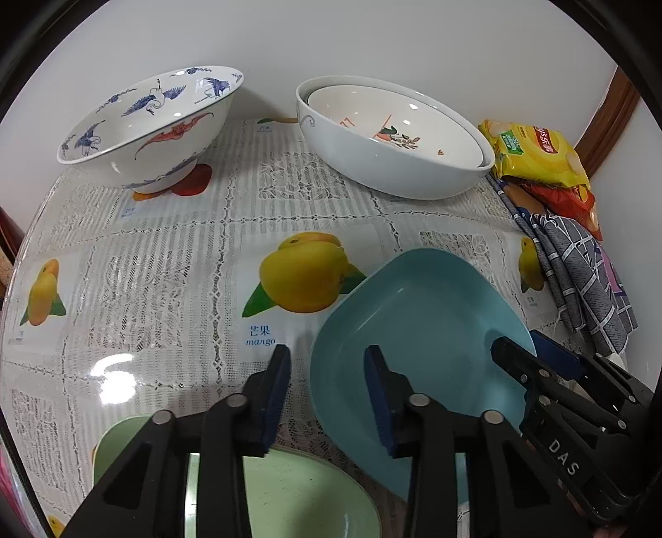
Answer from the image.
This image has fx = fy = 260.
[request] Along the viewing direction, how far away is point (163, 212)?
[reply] About 17.3 cm.
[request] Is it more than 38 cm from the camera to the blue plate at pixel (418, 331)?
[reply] nope
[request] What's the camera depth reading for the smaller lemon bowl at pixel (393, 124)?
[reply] Roughly 25.5 cm from the viewpoint.
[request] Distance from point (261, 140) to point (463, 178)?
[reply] About 20.4 cm.
